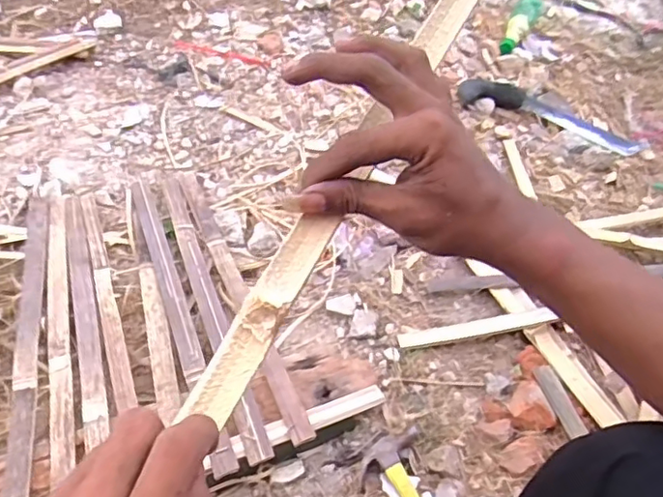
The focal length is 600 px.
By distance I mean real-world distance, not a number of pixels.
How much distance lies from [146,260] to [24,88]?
0.511 m

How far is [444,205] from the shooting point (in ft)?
1.019

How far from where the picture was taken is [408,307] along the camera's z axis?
0.918 metres

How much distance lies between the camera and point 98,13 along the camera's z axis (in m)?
1.330

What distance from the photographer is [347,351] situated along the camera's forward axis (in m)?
0.874

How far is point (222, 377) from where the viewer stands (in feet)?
0.980

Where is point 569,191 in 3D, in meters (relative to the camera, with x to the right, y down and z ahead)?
(0.452, -0.107, 1.137)

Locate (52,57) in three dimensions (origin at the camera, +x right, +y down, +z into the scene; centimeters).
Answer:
(-56.1, -38.4, 120.5)

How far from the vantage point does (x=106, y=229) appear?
0.941 meters

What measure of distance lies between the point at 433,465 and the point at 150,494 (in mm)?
588

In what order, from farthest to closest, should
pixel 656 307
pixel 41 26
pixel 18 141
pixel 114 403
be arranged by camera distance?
1. pixel 41 26
2. pixel 18 141
3. pixel 114 403
4. pixel 656 307

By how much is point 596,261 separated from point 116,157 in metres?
0.930

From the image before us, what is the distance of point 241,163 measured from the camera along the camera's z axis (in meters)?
1.092

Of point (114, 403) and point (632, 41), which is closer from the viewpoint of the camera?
point (114, 403)

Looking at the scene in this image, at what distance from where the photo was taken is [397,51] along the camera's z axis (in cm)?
34.2

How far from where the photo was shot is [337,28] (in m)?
1.414

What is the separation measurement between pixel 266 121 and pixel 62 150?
37.2cm

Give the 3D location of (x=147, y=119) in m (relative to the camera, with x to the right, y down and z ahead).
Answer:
(-0.348, -0.244, 1.132)

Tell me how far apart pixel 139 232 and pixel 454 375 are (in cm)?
51.8

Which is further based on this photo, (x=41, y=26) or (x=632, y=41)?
(x=632, y=41)

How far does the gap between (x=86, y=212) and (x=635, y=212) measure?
37.31 inches

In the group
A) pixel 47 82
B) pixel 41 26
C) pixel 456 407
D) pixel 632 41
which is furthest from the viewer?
pixel 632 41

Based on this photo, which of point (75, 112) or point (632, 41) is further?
point (632, 41)
